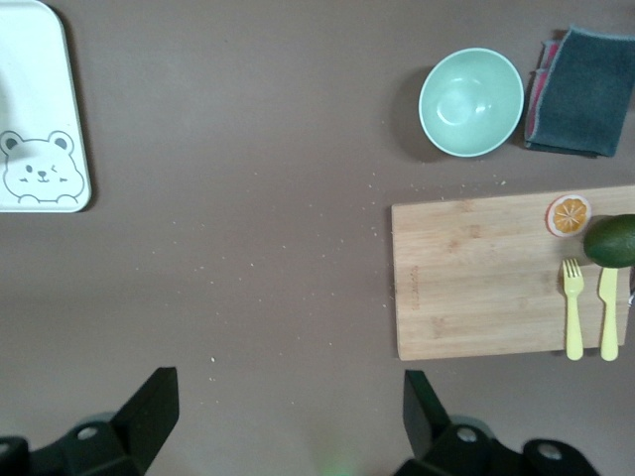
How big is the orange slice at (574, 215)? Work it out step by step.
Actual size ≈ 5.7 cm
Edges: (547, 215), (590, 215)
Size in pixels = 590 - 547 = 43 px
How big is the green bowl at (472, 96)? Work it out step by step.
Actual size ≈ 11.9 cm
Edges: (471, 49), (471, 156)
Size in pixels = 156 - 49 = 107 px
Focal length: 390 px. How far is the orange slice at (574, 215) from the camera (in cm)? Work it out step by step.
Depth = focal length * actual size / size in pixels = 390 * 5.7 / 43 = 51.7 cm
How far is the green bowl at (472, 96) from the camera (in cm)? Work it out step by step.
Depth = focal length * actual size / size in pixels = 390 * 11.9 / 107 = 43.4 cm
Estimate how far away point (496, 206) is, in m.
0.510
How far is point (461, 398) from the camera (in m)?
0.605
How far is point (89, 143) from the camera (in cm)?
52.5
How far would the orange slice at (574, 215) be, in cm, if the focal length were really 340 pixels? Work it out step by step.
Depth = focal length * actual size / size in pixels = 340 * 5.7 / 43 = 45.1 cm
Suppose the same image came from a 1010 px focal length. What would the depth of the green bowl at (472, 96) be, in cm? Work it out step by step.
Depth = focal length * actual size / size in pixels = 1010 * 11.9 / 107 = 112.3 cm
